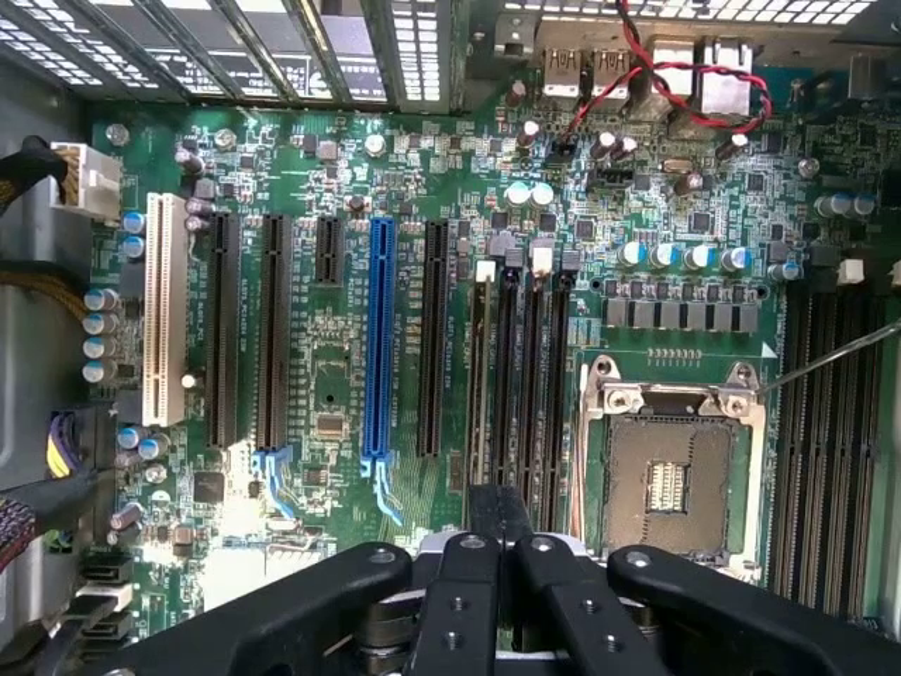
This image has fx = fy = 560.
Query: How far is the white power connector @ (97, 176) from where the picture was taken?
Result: 0.194 meters.
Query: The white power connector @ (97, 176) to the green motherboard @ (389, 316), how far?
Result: 0.114 meters.
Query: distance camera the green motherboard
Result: 0.212 meters.
